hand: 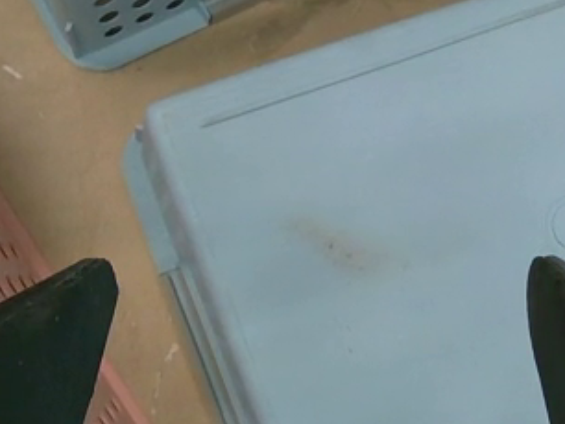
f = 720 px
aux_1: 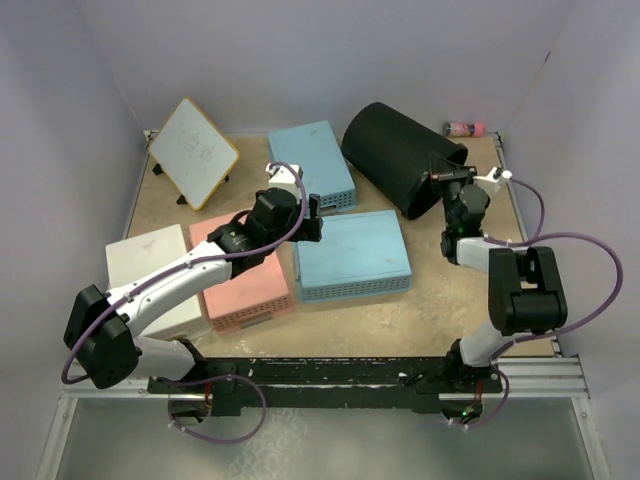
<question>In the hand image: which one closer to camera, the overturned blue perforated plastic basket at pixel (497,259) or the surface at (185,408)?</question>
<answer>The overturned blue perforated plastic basket at pixel (497,259).</answer>
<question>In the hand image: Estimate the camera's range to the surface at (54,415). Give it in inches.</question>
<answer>4.9 inches.</answer>
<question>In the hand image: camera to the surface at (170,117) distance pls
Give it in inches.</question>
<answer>9.7 inches.</answer>
